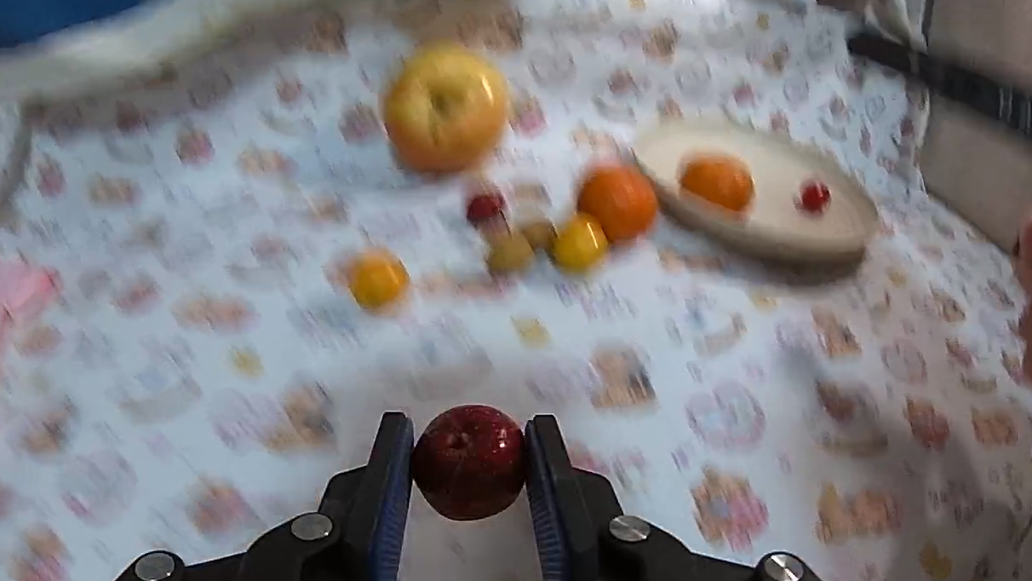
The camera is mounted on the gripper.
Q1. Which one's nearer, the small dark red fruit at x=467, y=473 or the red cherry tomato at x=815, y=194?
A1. small dark red fruit

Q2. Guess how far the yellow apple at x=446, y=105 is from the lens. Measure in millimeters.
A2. 326

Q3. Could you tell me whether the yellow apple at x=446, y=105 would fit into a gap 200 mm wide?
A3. yep

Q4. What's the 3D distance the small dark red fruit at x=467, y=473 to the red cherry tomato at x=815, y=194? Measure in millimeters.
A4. 349

